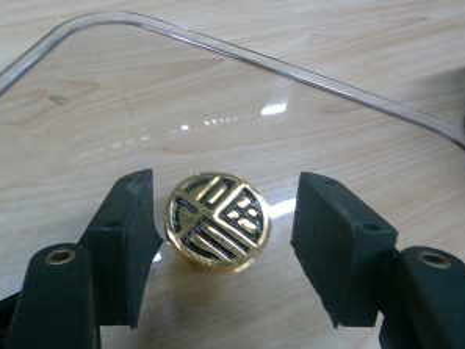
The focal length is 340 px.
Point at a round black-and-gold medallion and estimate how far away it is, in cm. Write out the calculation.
Position in the image: (215, 218)
Edges: (170, 197), (263, 244)
Apparent size = √((263 − 170)² + (244 − 197)²) = 104 px
True size ≈ 3.1 cm
Depth = focal length × true size / apparent size = 340 × 3.1 / 104 = 10.1 cm
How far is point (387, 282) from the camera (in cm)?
7.1
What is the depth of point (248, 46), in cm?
20.5
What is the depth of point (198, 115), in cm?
17.0
